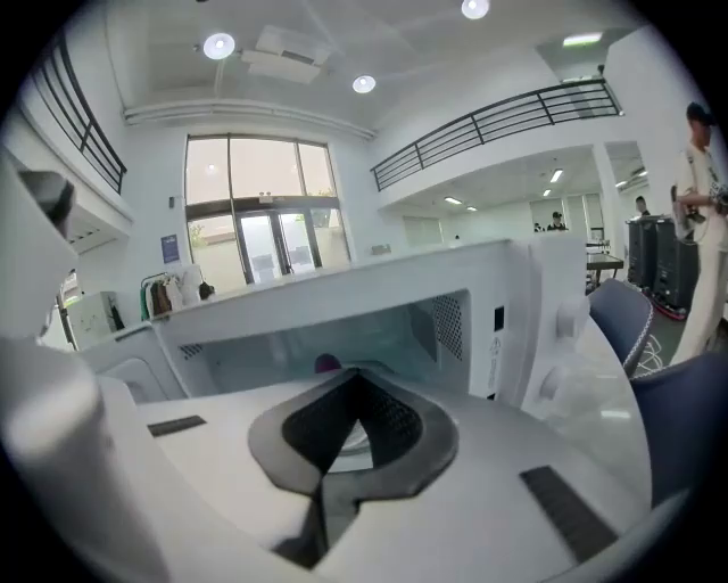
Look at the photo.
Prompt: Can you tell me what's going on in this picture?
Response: A gripper faces an open white microwave in a bright, high-ceilinged room with large windows, a railed balcony and a person standing on the right.

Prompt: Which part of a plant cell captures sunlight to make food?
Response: The chloroplast

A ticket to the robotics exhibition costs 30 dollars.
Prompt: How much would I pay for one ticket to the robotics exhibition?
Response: One ticket costs 30 dollars.

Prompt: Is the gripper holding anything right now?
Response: No, it doesn't appear to be holding anything.

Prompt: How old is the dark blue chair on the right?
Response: Can't tell from the photo.

Prompt: What is the depth value of the surface at (229, 169)? Give it in m. No need to be exact.
Response: I'd say 2.5 m.

Prompt: Which of the open microwave near (375, 295) and the surface at (455, 351) is the camera farther from?
Response: The surface at (455, 351) is further.

